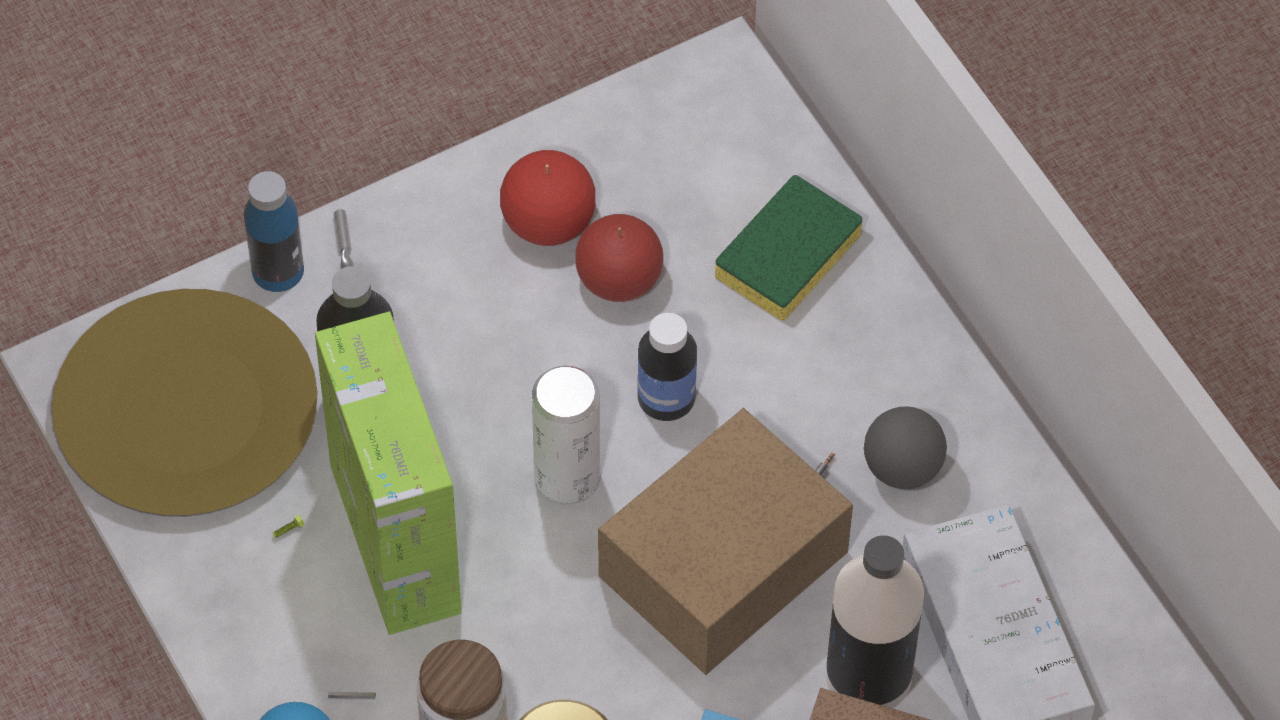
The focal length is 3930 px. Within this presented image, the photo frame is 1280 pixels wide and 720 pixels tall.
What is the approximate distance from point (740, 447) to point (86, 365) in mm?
548

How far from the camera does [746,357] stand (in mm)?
3244

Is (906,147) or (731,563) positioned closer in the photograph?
(731,563)

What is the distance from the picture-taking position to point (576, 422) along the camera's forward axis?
10.037 feet

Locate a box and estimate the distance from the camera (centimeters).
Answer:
[389, 472], 294.6 centimeters

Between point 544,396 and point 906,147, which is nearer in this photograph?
point 544,396

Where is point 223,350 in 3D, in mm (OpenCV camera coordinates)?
(-343, -8, 3239)

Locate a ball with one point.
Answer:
(905, 447)

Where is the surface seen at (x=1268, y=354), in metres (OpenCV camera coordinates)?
(0.691, -0.006, 4.327)

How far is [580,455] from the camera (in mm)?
3105

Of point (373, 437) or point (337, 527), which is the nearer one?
point (373, 437)

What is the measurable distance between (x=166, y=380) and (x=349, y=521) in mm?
202

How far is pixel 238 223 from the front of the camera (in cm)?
440.8

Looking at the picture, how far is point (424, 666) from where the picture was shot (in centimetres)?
294.9

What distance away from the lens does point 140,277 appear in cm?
436.9

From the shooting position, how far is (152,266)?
437.7 centimetres

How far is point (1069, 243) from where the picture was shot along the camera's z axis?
3.04 m

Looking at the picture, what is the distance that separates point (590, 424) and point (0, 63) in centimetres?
165.1

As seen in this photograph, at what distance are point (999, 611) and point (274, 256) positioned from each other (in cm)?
66.3
